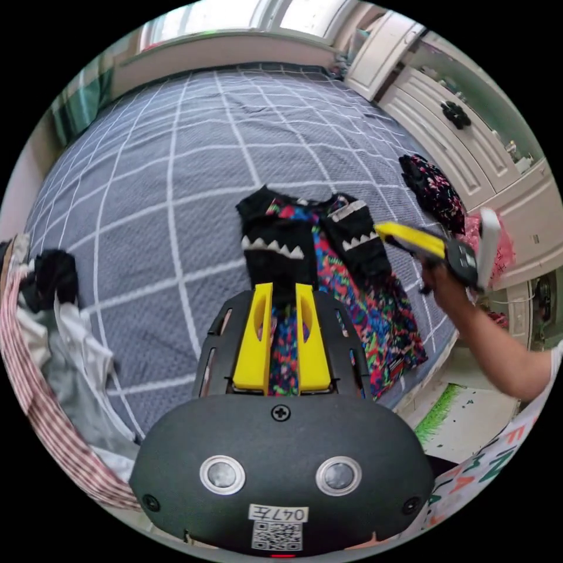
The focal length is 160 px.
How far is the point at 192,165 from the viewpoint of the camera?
25.9cm

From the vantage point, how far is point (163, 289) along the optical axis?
20.9 cm

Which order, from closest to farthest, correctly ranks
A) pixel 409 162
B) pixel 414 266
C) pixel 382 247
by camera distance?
pixel 382 247 → pixel 414 266 → pixel 409 162

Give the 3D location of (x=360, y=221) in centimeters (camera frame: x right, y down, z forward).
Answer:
(15.8, -13.0, 30.1)

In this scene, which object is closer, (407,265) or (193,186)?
(193,186)

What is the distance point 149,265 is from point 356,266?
1.161ft

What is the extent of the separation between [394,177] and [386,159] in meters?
0.107

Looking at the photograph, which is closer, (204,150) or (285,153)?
(204,150)

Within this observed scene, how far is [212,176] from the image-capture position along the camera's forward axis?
0.874ft

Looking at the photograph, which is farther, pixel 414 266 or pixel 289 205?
pixel 414 266

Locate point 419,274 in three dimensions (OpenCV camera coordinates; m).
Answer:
(0.363, -0.028, 0.350)

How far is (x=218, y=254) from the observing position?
24.3cm

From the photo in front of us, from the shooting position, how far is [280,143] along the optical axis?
0.335 m

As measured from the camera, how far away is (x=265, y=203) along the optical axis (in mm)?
266

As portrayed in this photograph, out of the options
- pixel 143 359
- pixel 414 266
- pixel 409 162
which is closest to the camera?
pixel 143 359

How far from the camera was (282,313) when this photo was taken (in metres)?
0.245

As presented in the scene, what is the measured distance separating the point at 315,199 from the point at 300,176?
0.231ft

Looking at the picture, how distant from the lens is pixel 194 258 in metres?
0.233

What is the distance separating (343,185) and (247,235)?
28.6cm

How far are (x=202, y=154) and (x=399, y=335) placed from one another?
0.586 m

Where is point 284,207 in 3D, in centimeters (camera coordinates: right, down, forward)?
(0.1, -13.8, 27.5)

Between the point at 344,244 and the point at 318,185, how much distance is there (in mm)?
156

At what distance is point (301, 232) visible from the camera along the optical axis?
10.75 inches
